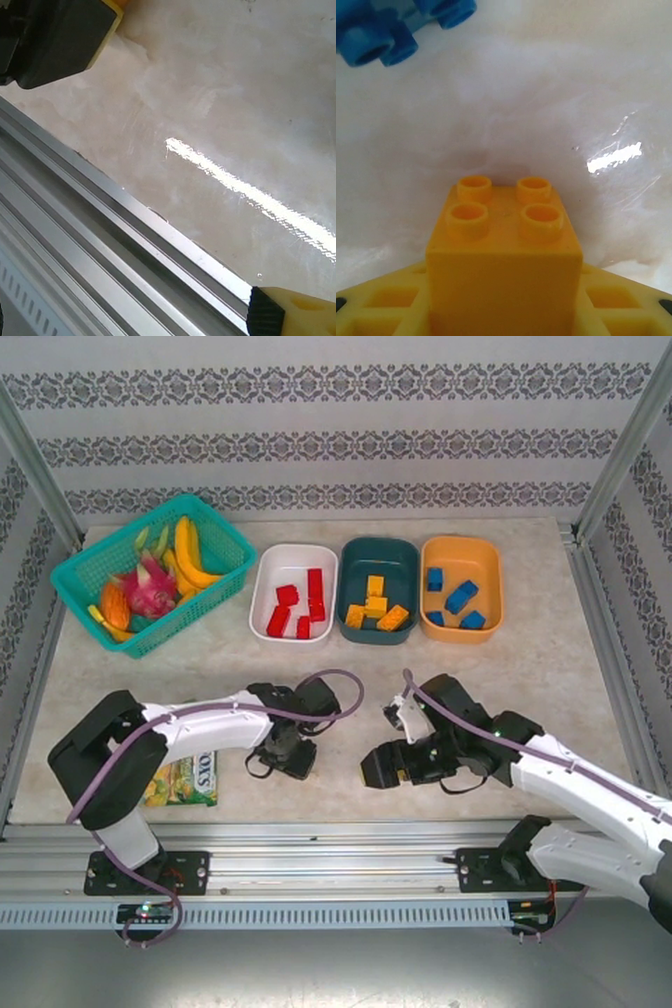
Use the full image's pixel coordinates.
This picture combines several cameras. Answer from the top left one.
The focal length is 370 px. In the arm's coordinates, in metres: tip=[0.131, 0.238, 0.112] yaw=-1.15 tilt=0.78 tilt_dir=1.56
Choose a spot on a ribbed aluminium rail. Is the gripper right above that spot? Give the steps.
Ribbed aluminium rail: at (105, 247)
Where the gripper would land: (272, 217)
Offset right in the picture ≈ -0.111 m
Offset up in the picture ≈ -0.042 m
Picture right, in the arm's axes = (cos(yaw), sin(yaw)) = (cos(-1.15), sin(-1.15)) = (0.408, -0.913)
Picture up, in the arm's axes = (-sin(yaw), cos(yaw)) = (0.913, 0.408)
Move = offset right × picture right + offset up × picture up = -0.111 × (0.408, -0.913) + (-0.042) × (0.913, 0.408) = (-0.084, 0.084) m
Goal = tip + move = (0.131, 0.238) + (-0.084, 0.084) = (0.047, 0.322) m
Length of the move = √((-0.084)² + 0.084²) = 0.119 m
Lined up (within 0.02 m)? 0.119 ≥ 0.02, so no
